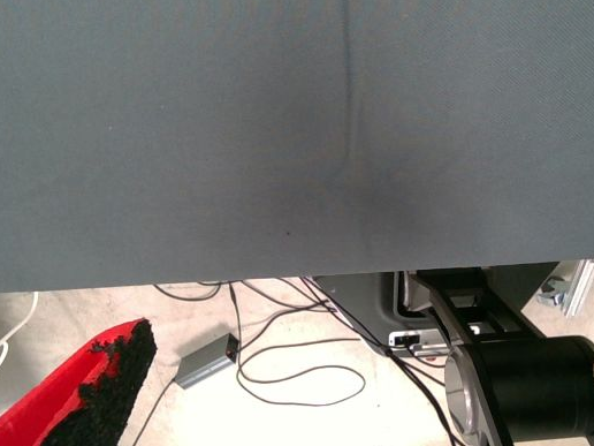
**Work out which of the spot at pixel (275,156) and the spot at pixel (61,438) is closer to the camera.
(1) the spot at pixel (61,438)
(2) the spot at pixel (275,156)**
1

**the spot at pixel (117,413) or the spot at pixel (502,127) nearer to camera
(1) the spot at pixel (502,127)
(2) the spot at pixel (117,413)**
2

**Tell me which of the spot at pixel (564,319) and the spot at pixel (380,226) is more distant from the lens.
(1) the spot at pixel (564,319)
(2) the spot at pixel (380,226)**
1

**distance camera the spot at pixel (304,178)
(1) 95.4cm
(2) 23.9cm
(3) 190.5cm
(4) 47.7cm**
2

